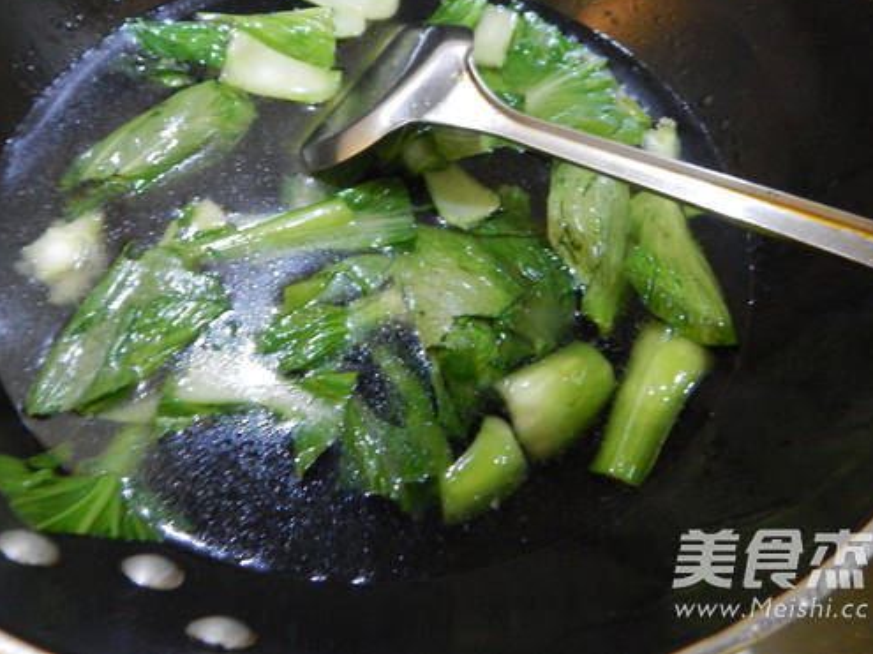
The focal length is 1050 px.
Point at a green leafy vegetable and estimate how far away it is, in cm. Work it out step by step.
Position in the image: (321, 226)
Edge pixels: (187, 252), (411, 208)
Span in the image = sqrt((411 - 187)^2 + (252 - 208)^2) = 228 px
Actual span ≈ 6.9 cm
Distance from the camera = focal length * actual span / span in the image = 1050 * 6.9 / 228 = 31.8 cm
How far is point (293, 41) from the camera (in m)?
0.36
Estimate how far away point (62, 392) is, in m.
0.30
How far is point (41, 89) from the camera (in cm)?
34.8
